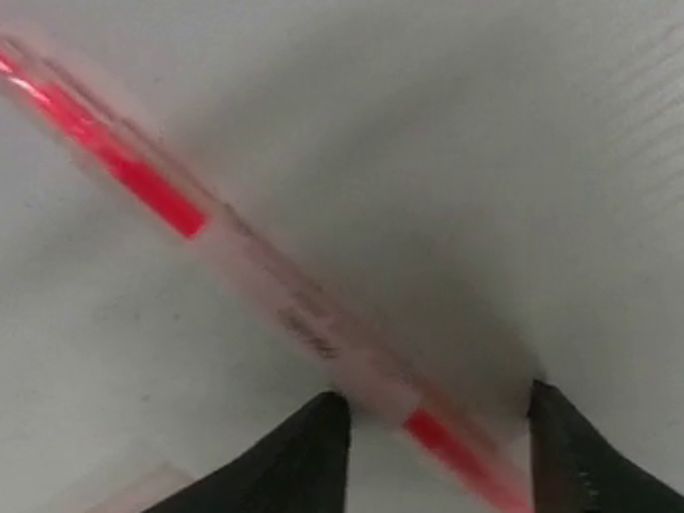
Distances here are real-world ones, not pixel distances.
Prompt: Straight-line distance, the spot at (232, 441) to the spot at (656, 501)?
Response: Roughly 3.7 inches.

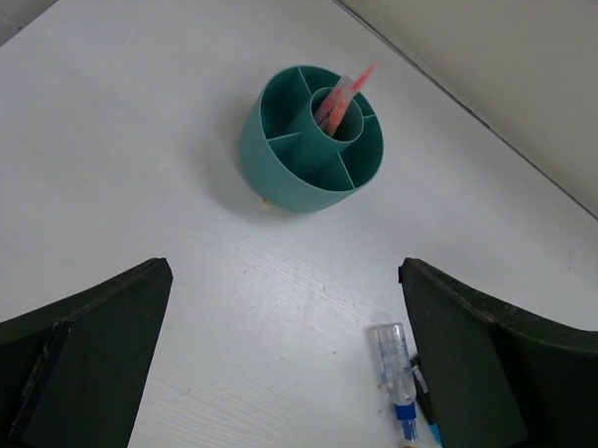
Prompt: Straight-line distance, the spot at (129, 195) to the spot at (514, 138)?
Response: Roughly 26.4 inches.

